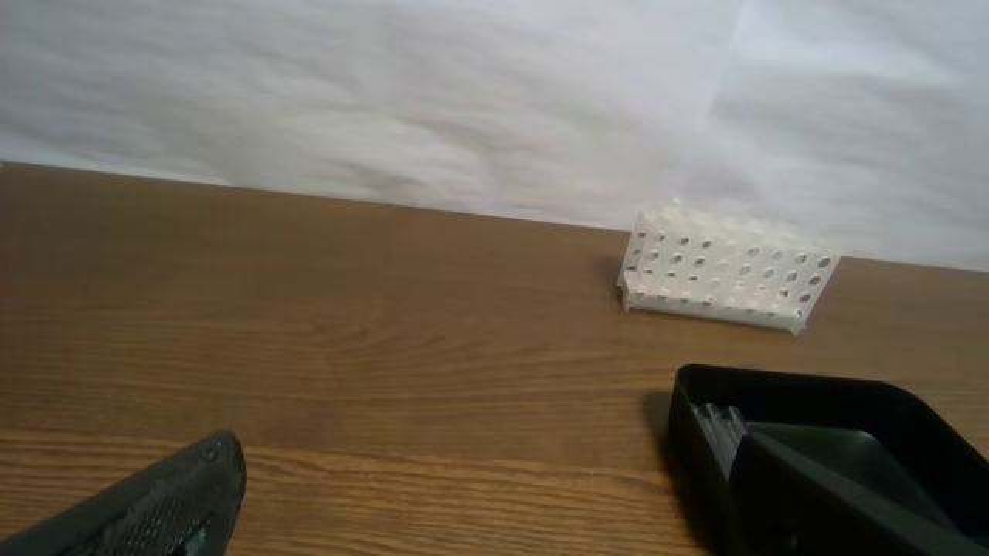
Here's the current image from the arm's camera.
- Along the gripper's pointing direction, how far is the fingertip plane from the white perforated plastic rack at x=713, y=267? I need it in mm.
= 357
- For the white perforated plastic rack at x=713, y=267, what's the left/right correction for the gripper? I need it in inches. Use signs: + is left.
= -8.0
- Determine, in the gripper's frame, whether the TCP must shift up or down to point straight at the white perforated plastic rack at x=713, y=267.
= down
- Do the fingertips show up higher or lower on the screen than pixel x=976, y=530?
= higher
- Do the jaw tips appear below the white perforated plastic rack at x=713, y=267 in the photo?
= yes
